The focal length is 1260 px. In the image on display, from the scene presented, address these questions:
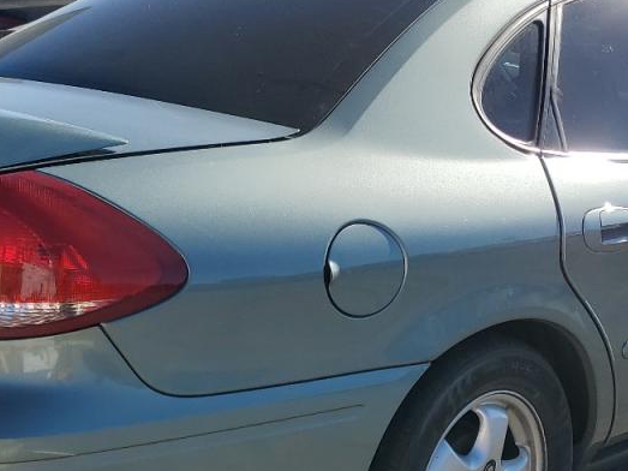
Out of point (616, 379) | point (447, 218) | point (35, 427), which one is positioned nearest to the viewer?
point (35, 427)

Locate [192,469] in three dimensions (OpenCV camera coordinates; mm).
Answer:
(-222, 429, 2295)

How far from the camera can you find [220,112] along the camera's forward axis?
109 inches

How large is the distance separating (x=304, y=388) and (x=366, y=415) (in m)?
0.18

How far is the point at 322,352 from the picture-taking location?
243cm

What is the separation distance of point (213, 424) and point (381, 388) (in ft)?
1.31

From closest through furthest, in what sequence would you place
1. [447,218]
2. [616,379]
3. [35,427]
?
[35,427]
[447,218]
[616,379]

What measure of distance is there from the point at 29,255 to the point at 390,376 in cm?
78

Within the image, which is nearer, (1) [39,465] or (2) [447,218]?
(1) [39,465]

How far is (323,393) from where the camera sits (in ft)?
8.01

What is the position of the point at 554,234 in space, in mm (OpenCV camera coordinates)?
(552, -1, 2884)

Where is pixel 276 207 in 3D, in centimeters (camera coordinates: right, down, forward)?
(-7, -5, 241)

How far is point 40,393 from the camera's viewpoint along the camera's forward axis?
2.17 m

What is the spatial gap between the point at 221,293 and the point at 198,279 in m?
0.05

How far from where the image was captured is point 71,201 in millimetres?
2244

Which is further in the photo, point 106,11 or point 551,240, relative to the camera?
point 106,11

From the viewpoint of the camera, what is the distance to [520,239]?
2797 millimetres

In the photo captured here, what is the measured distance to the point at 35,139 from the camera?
7.65 ft

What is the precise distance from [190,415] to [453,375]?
0.68 m

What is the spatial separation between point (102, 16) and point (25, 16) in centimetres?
551

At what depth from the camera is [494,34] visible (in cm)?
302

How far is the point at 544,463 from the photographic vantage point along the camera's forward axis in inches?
121

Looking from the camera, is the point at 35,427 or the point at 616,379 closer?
the point at 35,427
